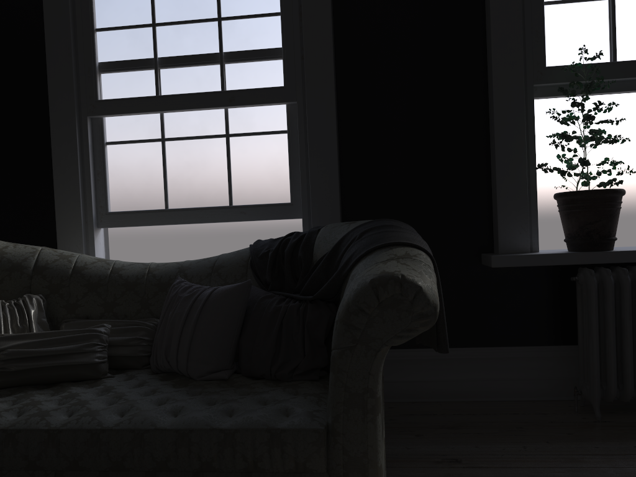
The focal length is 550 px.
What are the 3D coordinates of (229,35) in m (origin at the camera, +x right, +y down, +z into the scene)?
(-0.55, -1.34, 3.45)

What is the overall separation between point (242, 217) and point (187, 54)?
1084 millimetres

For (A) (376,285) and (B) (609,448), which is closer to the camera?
(A) (376,285)

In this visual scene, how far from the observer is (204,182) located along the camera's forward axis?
140 inches

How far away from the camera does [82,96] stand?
3.54 meters

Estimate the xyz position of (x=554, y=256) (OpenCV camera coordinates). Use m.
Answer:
(1.32, 0.04, 3.09)

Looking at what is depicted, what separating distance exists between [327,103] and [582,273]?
1.78 meters

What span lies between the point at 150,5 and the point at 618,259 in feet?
10.5

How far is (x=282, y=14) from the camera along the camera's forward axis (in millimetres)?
3389

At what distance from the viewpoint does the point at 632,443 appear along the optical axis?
8.74 ft

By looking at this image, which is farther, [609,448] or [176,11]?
[176,11]

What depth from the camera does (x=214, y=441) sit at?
191 cm

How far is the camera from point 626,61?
3190 millimetres

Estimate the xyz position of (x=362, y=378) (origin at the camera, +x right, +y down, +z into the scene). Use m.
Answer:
(0.15, 0.43, 1.83)

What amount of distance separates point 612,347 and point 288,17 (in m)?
2.67

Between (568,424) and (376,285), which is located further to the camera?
(568,424)

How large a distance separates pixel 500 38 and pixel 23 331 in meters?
3.06

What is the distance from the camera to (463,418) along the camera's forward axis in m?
3.12

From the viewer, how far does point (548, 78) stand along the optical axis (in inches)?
127

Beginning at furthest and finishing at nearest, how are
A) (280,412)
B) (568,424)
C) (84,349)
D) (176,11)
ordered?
(176,11) > (568,424) > (84,349) > (280,412)

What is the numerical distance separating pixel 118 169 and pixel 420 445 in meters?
2.52

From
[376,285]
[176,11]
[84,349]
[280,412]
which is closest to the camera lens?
[376,285]

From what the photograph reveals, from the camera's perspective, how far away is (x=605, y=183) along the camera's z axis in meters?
3.03
